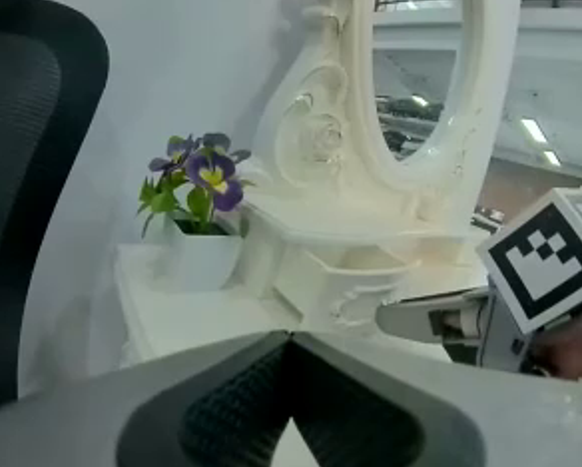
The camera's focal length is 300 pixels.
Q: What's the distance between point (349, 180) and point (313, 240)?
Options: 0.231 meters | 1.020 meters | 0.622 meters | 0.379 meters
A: 0.231 meters
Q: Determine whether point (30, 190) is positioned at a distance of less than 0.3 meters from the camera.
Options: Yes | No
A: Yes
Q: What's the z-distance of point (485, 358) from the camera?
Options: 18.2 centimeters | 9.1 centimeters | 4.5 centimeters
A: 18.2 centimeters
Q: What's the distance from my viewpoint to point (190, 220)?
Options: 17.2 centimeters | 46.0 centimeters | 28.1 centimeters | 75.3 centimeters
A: 28.1 centimeters
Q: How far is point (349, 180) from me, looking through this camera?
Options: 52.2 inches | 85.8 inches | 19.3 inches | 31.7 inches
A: 19.3 inches
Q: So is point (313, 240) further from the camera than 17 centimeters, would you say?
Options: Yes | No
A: Yes
